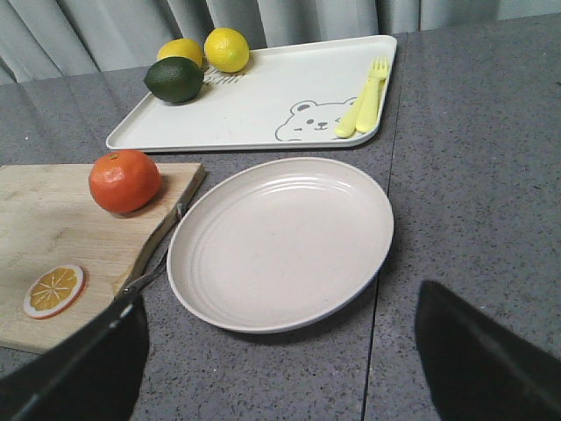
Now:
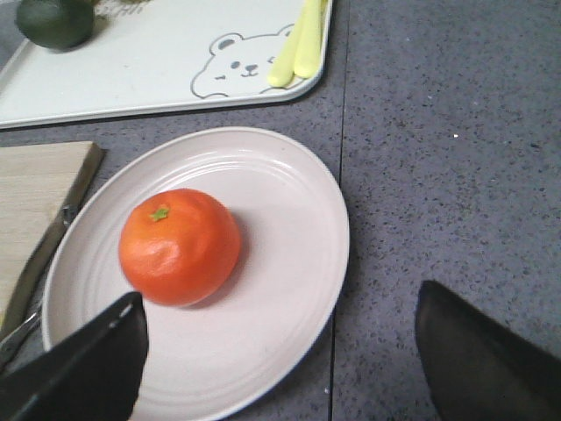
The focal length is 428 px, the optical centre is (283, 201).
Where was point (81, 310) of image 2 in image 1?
[190, 269]
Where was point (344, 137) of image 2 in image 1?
[391, 173]
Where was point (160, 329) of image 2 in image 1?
[246, 286]
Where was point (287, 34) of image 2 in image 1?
[351, 103]
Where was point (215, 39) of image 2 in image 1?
[294, 103]
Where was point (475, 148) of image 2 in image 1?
[491, 186]
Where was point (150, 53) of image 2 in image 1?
[244, 109]
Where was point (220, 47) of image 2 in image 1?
[298, 109]
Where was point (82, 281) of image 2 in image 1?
[191, 250]
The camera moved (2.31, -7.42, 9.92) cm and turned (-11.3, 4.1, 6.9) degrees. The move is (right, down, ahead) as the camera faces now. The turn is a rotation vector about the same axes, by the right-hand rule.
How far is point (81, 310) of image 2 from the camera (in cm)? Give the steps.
Match in image 1: (190, 269)
Lens distortion: small
Without the rotation = (190, 269) rotated by (11.3, -4.1, -6.9) degrees = (163, 197)
Disparity in y = 197 − 310 = -113 px
Pixels from centre = 197 − 201 = -4 px
Depth = (focal length × move down − pixels from centre × move ahead) / disparity = (428 × (-7.42) − (-4) × 9.92) / (-113) = (-3175.76 − (-39.68)) / (-113) = -3136.08 / (-113) = 27.8 cm
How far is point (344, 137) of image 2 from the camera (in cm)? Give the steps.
Match in image 1: (391, 173)
Lens distortion: small
Without the rotation = (391, 173) rotated by (11.3, -4.1, -6.9) degrees = (353, 76)
Disparity in y = 76 − 137 = -61 px
Pixels from centre = 76 − 201 = -125 px
Depth = (focal length × move down − pixels from centre × move ahead) / disparity = (428 × (-7.42) − (-125) × 9.92) / (-61) = (-3175.76 − (-1240)) / (-61) = -1935.76 / (-61) = 31.7 cm
